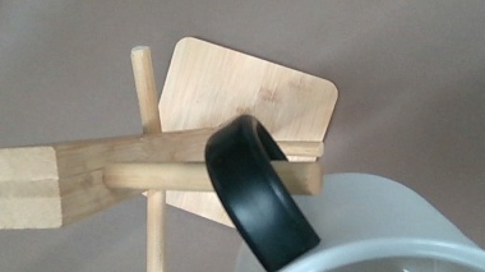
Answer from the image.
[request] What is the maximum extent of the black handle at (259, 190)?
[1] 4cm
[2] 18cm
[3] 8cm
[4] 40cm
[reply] [1] 4cm
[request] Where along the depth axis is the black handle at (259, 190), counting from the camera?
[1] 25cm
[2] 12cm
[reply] [2] 12cm
